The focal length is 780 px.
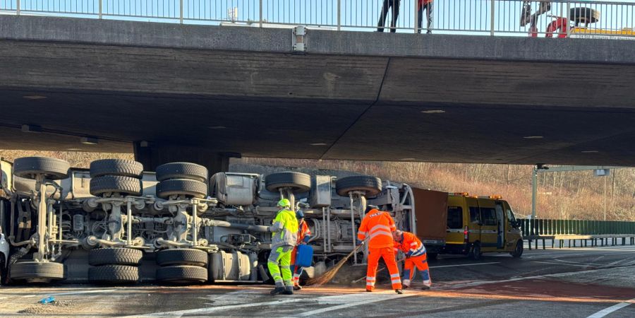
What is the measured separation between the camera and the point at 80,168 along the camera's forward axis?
13773 millimetres

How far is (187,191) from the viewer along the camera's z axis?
1348cm

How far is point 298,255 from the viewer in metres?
13.0

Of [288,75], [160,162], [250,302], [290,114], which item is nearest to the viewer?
[250,302]

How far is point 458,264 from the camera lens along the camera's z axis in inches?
876

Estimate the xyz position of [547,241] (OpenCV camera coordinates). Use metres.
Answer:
(13.43, 4.79, 45.66)

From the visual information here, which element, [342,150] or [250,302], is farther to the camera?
[342,150]

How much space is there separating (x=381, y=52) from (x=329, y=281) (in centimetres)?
461

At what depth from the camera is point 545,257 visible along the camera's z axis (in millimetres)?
27266

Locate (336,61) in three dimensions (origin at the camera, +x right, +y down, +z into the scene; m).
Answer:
(0.39, -1.97, 15.82)

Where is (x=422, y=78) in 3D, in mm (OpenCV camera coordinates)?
(2210, -1692, 16406)

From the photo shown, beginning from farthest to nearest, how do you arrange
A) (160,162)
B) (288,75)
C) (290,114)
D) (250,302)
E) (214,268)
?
(160,162) → (290,114) → (288,75) → (214,268) → (250,302)

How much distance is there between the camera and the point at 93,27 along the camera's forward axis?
15.0 metres

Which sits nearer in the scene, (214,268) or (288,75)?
(214,268)

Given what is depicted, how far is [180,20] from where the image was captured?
16000 mm

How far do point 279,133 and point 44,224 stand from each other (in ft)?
35.2

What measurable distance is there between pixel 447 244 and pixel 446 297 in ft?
41.0

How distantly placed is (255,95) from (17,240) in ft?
19.2

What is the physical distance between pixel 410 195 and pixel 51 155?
39.9 m

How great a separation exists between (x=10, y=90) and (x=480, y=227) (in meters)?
15.3

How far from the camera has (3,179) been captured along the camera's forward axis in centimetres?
1287

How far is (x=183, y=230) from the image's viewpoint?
1362 cm

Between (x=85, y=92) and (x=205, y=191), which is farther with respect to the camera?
(x=85, y=92)
